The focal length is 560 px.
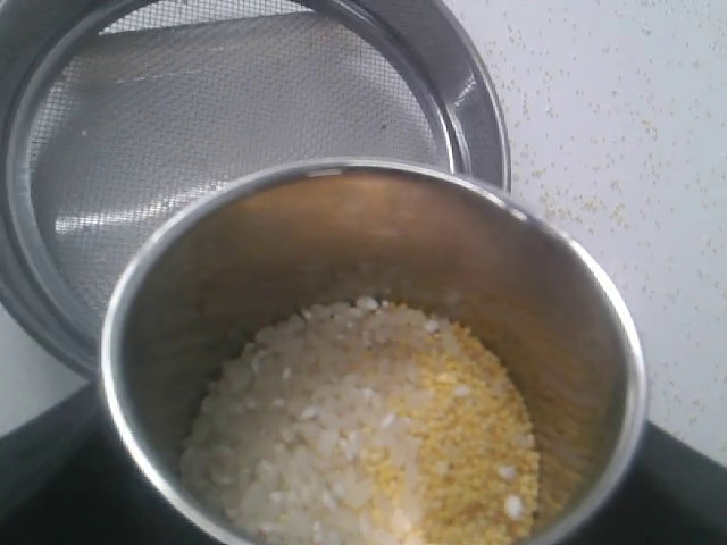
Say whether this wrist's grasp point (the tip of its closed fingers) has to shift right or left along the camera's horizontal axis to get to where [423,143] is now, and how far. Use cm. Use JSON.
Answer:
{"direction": "right", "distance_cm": 3.2}

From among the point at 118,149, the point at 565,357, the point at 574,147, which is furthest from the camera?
the point at 574,147

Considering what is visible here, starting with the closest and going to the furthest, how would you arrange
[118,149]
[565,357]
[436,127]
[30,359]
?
[565,357]
[30,359]
[118,149]
[436,127]

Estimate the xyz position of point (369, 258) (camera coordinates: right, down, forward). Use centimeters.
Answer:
(0.1, 0.2, 11.3)

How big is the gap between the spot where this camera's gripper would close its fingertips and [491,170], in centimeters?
15.8

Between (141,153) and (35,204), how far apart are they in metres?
0.047

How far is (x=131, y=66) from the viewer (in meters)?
0.260

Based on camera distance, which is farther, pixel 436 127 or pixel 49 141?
pixel 436 127

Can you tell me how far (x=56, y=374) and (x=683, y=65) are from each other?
0.390 m

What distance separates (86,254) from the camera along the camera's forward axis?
234mm

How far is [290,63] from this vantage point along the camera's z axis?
11.10 inches

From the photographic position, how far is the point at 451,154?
27.9cm

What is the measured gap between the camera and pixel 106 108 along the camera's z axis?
0.831ft

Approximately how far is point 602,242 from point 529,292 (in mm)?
230

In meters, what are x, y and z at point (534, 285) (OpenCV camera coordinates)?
(0.030, 0.007, 0.098)

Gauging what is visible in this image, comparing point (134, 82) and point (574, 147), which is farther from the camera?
point (574, 147)

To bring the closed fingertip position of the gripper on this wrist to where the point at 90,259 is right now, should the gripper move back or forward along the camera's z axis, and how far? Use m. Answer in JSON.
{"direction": "forward", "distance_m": 0.114}

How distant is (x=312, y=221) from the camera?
103 mm

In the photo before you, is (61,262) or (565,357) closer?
(565,357)

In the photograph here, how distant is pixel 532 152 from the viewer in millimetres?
311

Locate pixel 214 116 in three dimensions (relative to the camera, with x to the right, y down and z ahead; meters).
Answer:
(-0.070, -0.062, 0.265)

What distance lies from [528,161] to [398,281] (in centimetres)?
21.6

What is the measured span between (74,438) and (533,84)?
31.2cm

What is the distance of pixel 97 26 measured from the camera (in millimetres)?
245

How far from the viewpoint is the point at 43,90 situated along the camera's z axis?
0.239 metres

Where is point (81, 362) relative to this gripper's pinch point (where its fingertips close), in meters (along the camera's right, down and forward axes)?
(-0.097, 0.008, 0.077)

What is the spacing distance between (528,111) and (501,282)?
239 millimetres
